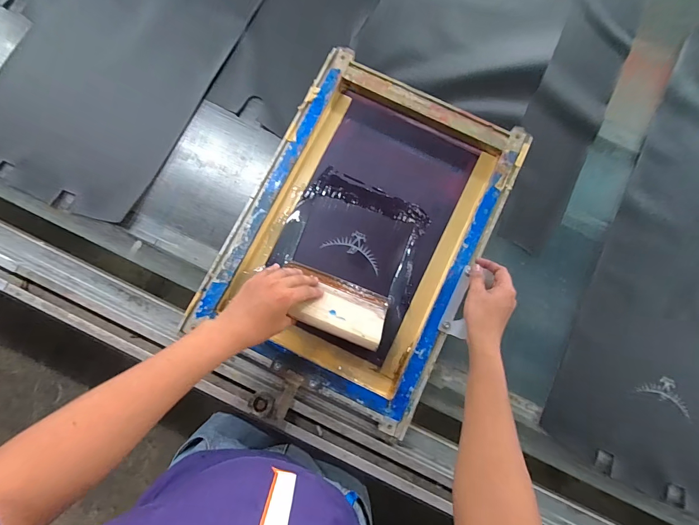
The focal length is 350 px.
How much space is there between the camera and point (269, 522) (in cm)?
29.9

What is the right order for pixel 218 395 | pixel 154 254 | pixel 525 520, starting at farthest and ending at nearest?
pixel 154 254, pixel 218 395, pixel 525 520

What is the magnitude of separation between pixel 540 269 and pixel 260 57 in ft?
2.10

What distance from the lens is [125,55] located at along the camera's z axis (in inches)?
24.96

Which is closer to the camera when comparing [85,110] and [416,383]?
[416,383]

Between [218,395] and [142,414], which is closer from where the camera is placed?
[142,414]

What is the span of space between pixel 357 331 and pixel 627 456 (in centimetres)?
50.4

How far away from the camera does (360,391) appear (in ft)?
1.82

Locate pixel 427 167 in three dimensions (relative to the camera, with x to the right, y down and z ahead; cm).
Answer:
(14.0, -17.1, 62.4)

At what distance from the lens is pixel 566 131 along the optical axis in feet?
1.97

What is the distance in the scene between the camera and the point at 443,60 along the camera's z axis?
670mm

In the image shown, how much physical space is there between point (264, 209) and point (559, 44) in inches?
24.21

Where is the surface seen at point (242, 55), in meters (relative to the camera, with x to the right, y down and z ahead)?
(-0.201, -0.387, 0.647)

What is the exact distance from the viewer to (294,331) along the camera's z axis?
0.57 meters

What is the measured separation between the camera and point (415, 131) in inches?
24.87

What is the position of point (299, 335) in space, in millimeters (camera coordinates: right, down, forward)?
(-82, 120, 567)

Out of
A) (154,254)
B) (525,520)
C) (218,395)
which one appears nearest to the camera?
(525,520)

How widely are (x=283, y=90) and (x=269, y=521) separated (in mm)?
650

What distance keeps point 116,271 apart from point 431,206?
1204 millimetres

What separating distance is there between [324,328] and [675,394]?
596 mm

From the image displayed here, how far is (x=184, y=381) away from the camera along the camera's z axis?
388mm

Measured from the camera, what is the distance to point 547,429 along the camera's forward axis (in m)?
0.57
